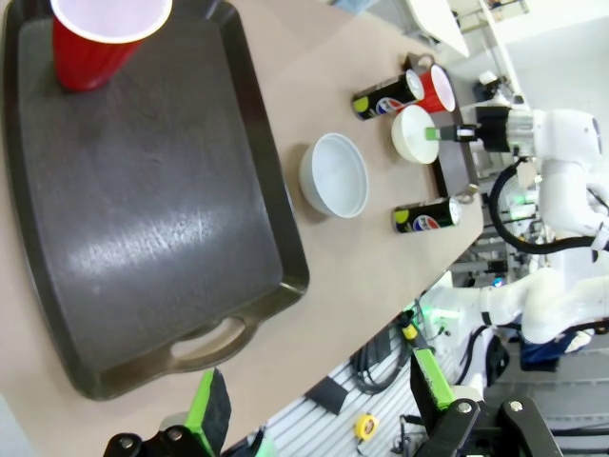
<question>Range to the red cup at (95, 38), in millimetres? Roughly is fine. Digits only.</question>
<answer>170</answer>
